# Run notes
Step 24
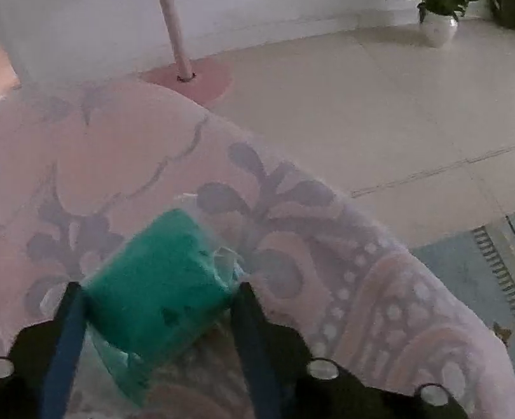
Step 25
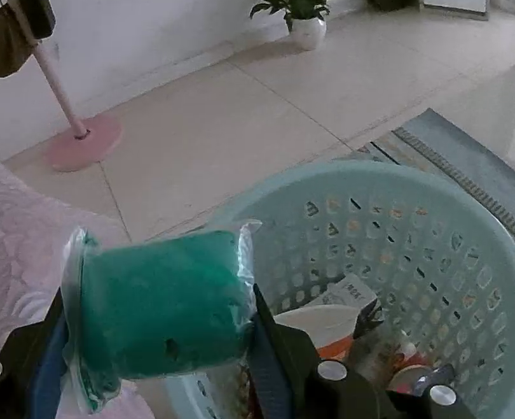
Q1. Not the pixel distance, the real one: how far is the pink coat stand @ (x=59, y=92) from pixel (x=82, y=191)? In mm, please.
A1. 426 mm.

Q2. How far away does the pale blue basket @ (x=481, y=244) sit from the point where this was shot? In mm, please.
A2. 269 mm.

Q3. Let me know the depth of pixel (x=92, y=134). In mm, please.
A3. 1571 mm.

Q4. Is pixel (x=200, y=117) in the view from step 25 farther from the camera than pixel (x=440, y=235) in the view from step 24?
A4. Yes.

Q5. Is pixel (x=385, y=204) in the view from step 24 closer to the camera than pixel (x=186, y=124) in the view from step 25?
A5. Yes.

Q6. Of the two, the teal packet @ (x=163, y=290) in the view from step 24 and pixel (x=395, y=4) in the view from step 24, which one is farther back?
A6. Pixel (x=395, y=4) in the view from step 24.

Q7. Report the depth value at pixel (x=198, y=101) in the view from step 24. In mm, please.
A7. 1369 mm.

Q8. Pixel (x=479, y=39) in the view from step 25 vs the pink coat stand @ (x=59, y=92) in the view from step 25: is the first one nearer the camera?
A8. No.

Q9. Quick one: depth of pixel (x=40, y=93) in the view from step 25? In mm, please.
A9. 1489 mm.

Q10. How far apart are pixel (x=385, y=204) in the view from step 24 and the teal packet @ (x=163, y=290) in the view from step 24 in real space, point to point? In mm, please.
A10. 1025 mm.

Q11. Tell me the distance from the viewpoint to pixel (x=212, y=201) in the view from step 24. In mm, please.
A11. 162 mm.

